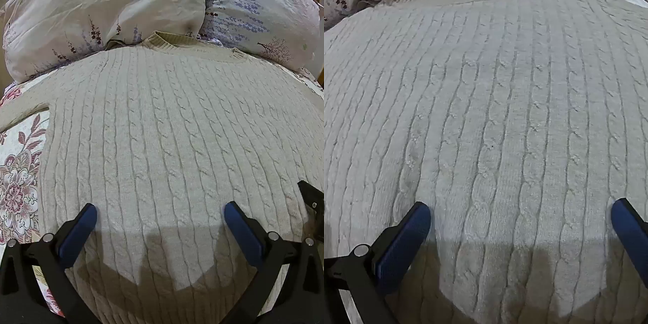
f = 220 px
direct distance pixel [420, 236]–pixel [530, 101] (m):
0.12
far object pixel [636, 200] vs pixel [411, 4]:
pixel [411, 4]
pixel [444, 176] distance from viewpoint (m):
0.14
